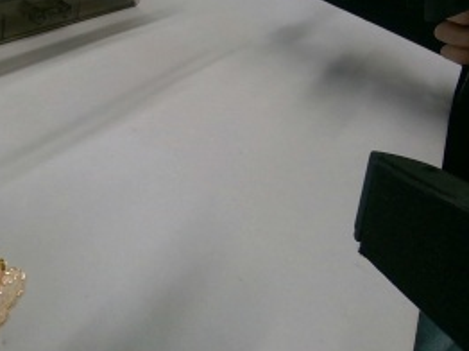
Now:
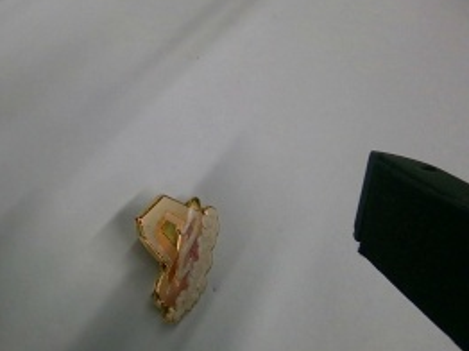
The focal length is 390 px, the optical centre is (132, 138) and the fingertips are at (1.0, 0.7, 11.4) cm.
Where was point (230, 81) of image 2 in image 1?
[76, 175]
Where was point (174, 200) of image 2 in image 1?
out of view
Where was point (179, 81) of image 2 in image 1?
[29, 174]
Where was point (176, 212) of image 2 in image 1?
out of view
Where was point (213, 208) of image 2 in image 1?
[15, 269]
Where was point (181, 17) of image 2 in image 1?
[47, 128]
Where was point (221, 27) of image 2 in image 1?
[80, 137]
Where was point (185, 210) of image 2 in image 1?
out of view
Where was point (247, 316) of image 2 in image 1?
out of view
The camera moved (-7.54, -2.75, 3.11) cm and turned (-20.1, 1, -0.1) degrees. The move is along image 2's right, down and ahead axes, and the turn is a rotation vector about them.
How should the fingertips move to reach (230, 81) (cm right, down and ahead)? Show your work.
Same point in image 1: (76, 175)
Lens distortion: small
Without the rotation = (76, 175) rotated by (20.1, -1, 0.1) degrees = (67, 36)
Shift in x = 67 − 230 = -163 px
Pixels from centre = 67 − 132 = -65 px
Depth = (focal length × move right − pixels from centre × move ahead) / shift = (390 × (-7.54) − (-65) × 3.11) / (-163) = (-2940.6 − (-202.15)) / (-163) = -2738.45 / (-163) = 16.8 cm
Right of the camera = (x − centre x) × depth / focal length = (230 − 132) × 16.8 / 390 = 4.2 cm
Down from the camera = (y − centre y) × depth / focal length = (81 − 138) × 16.8 / 390 = -2.5 cm
From the fingertips = (right, down, depth) − fingertips = (4.2, -2.5, 16.8) − (1.0, 0.7, 11.4) = (3.2, -3.2, 5.4) cm
Would closing now pinch that exact spot? no
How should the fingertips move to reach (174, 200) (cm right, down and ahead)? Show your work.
Same point in image 1: out of view, so can't triangulate
Estimated depth ≈ 12.4 cm
Right of the camera = (x − centre x) × depth / focal length = (174 − 132) × 12.4 / 390 = 1.3 cm
Down from the camera = (y − centre y) × depth / focal length = (200 − 138) × 12.4 / 390 = 2.0 cm
From the fingertips = (right, down, depth) − fingertips = (1.3, 2.0, 12.4) − (1.0, 0.7, 11.4) = (0.3, 1.3, 1.0) cm
Would closing now pinch that exact spot? maybe
